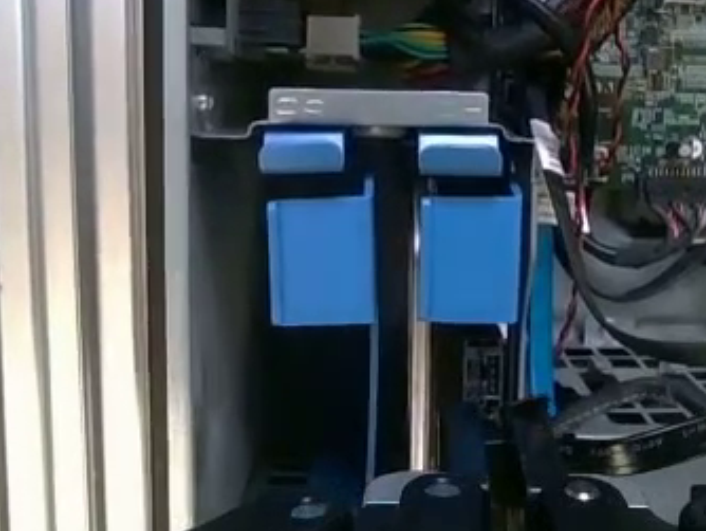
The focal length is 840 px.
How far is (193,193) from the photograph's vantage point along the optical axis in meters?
0.163

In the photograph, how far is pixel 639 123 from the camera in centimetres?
30.0

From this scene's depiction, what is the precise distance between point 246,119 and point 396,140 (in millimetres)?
36

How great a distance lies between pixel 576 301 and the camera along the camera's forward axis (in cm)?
30.7

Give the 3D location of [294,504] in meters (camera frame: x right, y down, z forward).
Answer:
(-0.007, 0.030, 0.109)

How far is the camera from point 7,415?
0.336 meters

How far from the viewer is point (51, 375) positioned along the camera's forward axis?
0.334m

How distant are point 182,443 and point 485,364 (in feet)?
0.209

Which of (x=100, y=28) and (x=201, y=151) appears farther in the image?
(x=100, y=28)

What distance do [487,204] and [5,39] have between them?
22.3 centimetres

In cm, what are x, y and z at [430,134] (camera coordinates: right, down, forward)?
(1.6, -2.7, 16.8)

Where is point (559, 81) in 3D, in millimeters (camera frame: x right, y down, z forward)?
(65, -58, 257)

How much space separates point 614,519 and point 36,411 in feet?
0.918

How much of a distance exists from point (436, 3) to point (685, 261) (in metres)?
0.139

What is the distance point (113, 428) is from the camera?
33.7cm

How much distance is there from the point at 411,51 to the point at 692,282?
0.529 ft

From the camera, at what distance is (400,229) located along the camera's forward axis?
0.182 metres

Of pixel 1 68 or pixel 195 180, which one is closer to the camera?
pixel 195 180

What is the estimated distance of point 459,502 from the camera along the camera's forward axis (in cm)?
10.7

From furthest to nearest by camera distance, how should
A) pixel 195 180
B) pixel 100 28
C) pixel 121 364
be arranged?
pixel 121 364, pixel 100 28, pixel 195 180

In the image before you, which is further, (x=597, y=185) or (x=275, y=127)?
(x=597, y=185)

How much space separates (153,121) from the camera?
0.159 m

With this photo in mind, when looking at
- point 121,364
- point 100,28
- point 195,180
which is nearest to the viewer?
point 195,180
